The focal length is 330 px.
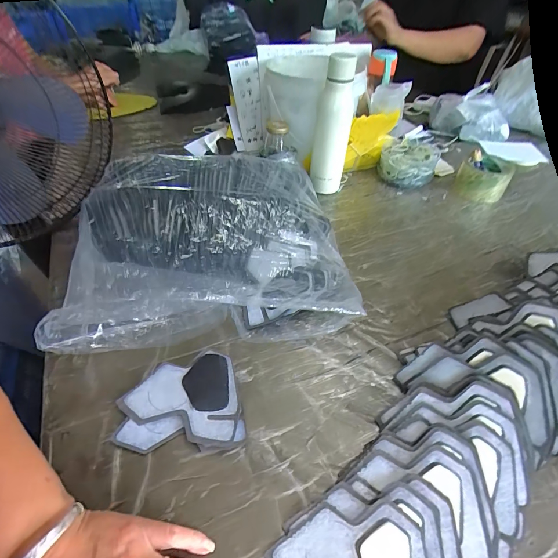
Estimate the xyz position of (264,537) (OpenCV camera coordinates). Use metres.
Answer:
(-0.012, 0.220, 0.279)

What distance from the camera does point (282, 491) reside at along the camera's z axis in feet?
0.999

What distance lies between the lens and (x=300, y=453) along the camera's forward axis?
1.080 feet

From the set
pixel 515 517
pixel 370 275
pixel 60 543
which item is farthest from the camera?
pixel 370 275

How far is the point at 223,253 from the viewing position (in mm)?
453

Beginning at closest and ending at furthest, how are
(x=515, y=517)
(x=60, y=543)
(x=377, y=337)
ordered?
(x=60, y=543) → (x=515, y=517) → (x=377, y=337)

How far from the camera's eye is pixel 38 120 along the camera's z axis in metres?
0.457

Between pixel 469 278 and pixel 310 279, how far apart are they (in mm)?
272

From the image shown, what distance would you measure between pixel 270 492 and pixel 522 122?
109.9 cm

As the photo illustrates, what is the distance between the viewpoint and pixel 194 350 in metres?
0.408

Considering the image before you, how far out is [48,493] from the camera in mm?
246

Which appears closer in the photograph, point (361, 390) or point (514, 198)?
point (361, 390)

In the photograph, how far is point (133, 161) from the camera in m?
0.532

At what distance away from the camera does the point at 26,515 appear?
231 millimetres

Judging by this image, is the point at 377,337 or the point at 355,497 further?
the point at 377,337

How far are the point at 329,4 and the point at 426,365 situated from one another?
7.994 feet

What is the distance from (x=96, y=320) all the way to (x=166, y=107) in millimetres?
979

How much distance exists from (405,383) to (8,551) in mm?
367

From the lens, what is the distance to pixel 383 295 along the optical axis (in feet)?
1.611

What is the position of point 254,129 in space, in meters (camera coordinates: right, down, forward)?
(-0.060, -0.370, 0.809)

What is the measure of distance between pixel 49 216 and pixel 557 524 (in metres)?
0.740

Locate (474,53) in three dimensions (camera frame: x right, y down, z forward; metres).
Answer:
(0.596, -0.690, 0.999)

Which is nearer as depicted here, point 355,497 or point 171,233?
point 355,497
